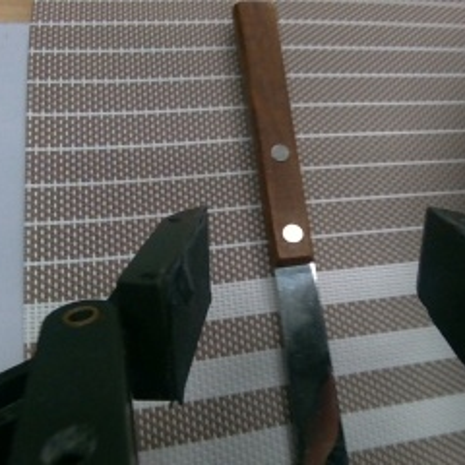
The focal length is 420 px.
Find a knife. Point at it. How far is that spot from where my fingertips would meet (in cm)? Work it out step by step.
Where the fingertips would meet: at (310, 240), depth ≈ 11.2 cm
Knife: at (310, 388), depth ≈ 12.7 cm
Ahead = object depth - fingertip depth = 12.7 - 11.2 = 1.5 cm
Right of the fingertips ≈ 0.1 cm
Down from the fingertips ≈ 4.5 cm
Distance = sqrt(ahead^2 + right^2 + down^2) = sqrt(1.5^2 + 0.1^2 + 4.5^2) = 4.7 cm
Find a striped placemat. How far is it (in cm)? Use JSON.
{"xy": [411, 70], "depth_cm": 17.0}
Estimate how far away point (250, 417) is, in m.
0.13
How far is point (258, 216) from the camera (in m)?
0.14
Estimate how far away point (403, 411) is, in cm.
13.3
